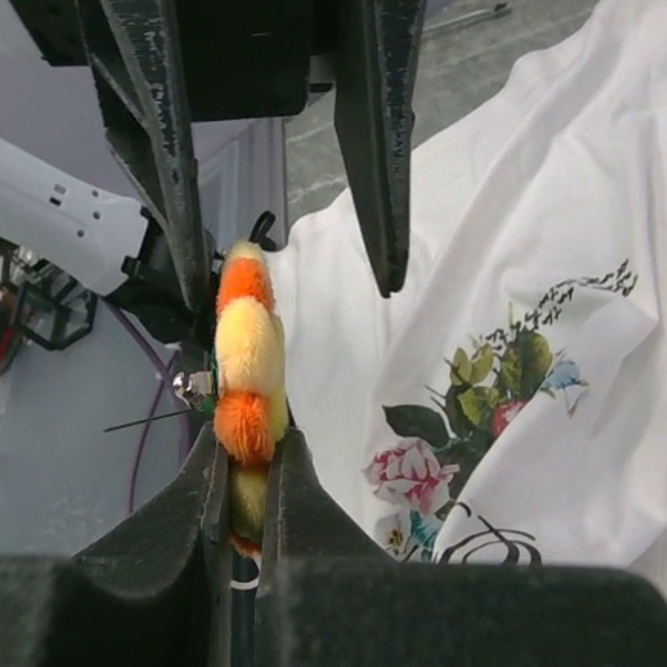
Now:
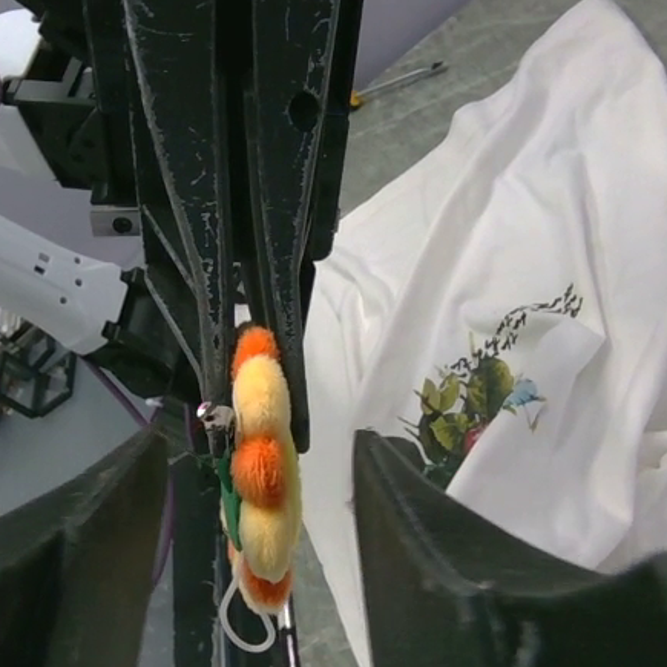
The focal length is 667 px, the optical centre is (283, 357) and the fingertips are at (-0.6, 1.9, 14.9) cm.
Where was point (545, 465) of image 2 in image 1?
[579, 454]
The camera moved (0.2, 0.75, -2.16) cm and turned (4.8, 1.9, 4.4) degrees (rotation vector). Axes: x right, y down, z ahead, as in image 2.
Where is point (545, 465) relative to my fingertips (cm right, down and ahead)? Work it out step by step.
In image 1: (579, 454)
Lens distortion: small
With the camera's turn undone = (579, 454) rotated by (-4.8, -1.9, -4.4) degrees = (566, 488)
Shift in y = 488 − 465 = 23 px
Pixels from centre = 488 − 357 = 131 px
Depth = (focal length × move down − pixels from centre × move ahead) ÷ shift = (667 × 0.75 − 131 × (-2.16)) ÷ 23 = (500.25 − (-282.96)) ÷ 23 = 783.21 ÷ 23 = 34.1 cm
Right of the camera = (x − centre x) × depth ÷ focal length = (545 − 283) × 34.1 ÷ 667 = 13.4 cm
Down from the camera = (y − centre y) × depth ÷ focal length = (465 − 357) × 34.1 ÷ 667 = 5.5 cm
From the fingertips = (right, down, depth) − fingertips = (13.4, 5.5, 34.1) − (-0.6, 1.9, 14.9) = (14.0, 3.6, 19.2) cm
Between the fingers? no
